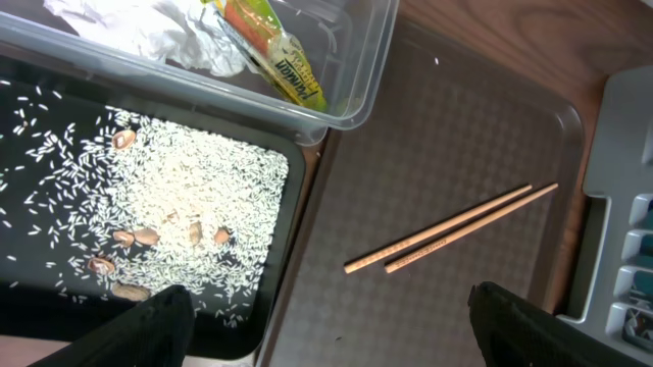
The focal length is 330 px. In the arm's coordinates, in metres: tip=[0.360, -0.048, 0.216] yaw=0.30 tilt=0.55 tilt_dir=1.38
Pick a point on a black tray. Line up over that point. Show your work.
Black tray: pixel (42, 316)
Where the gripper would land: (260, 226)
Offset right in the picture ≈ -0.168 m
Offset up in the picture ≈ -0.067 m
Picture right, in the arm's axes = (cos(yaw), sin(yaw)) = (cos(0.30), sin(0.30)) = (0.955, 0.296)
Picture up, in the arm's axes = (-sin(yaw), cos(yaw)) = (-0.296, 0.955)
Move = offset right × picture right + offset up × picture up = -0.168 × (0.955, 0.296) + (-0.067) × (-0.296, 0.955) = (-0.141, -0.114) m
Target = tip + move = (0.360, -0.048) + (-0.141, -0.114) = (0.219, -0.162) m
Distance to move = √((-0.141)² + (-0.114)²) = 0.181 m
Lined up already (within 0.02 m)? 0.181 ≥ 0.02, so no
